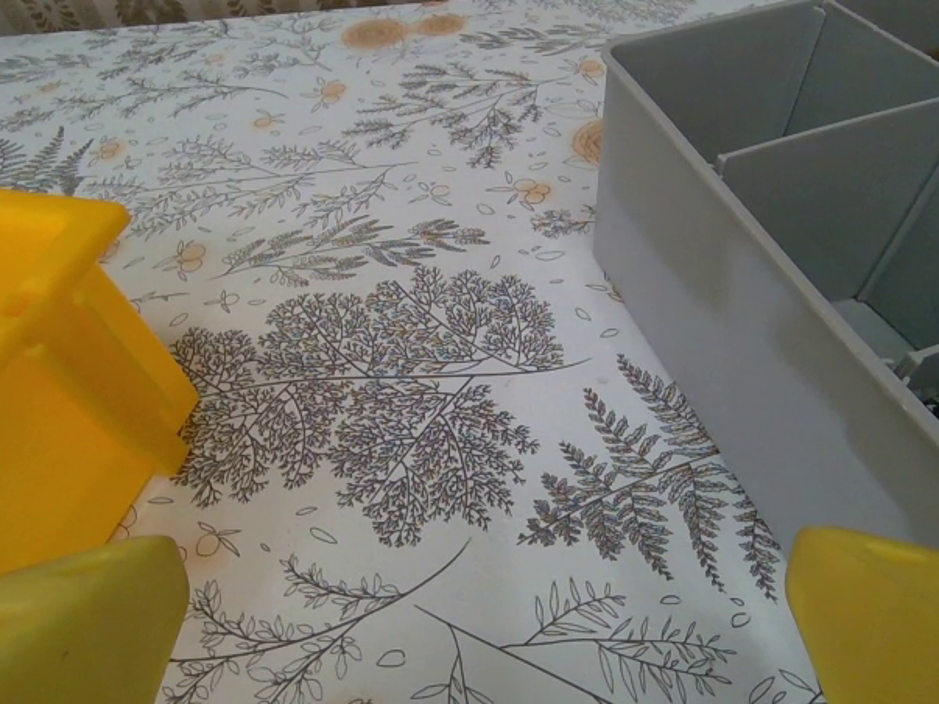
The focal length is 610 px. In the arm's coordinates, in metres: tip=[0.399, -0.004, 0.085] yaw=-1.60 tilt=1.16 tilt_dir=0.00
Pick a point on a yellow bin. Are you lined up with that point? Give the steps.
Yellow bin: pixel (86, 401)
Where the gripper would land if lowered straight down: (506, 670)
Offset right in the picture ~ -0.100 m
Offset up in the picture ~ 0.051 m
Picture right, in the arm's axes = (cos(yaw), sin(yaw)) = (cos(-1.60), sin(-1.60)) = (-0.029, -1.000)
Picture up, in the arm's axes = (-sin(yaw), cos(yaw)) = (1.000, -0.029)
Move = offset right * picture right + offset up * picture up = -0.100 * (-0.029, -1.000) + 0.051 * (1.000, -0.029) = (0.054, 0.099) m
Goal = tip + move = (0.399, -0.004) + (0.054, 0.099) = (0.453, 0.095) m
Length of the move = sqrt(0.054**2 + 0.099**2) = 0.113 m
Lined up (within 0.02 m)? 0.113 >= 0.02, so no
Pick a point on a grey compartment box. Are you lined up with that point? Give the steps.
Grey compartment box: pixel (784, 201)
Where the gripper would land if lowered straight down: (506, 670)
Offset right in the picture ~ 0.079 m
Offset up in the picture ~ 0.093 m
Picture right, in the arm's axes = (cos(yaw), sin(yaw)) = (cos(-1.60), sin(-1.60)) = (-0.029, -1.000)
Picture up, in the arm's axes = (-sin(yaw), cos(yaw)) = (1.000, -0.029)
Move = offset right * picture right + offset up * picture up = 0.079 * (-0.029, -1.000) + 0.093 * (1.000, -0.029) = (0.091, -0.082) m
Goal = tip + move = (0.399, -0.004) + (0.091, -0.082) = (0.490, -0.086) m
Length of the move = sqrt(0.091**2 + (-0.082)**2) = 0.122 m
Lined up (within 0.02 m)? 0.122 >= 0.02, so no
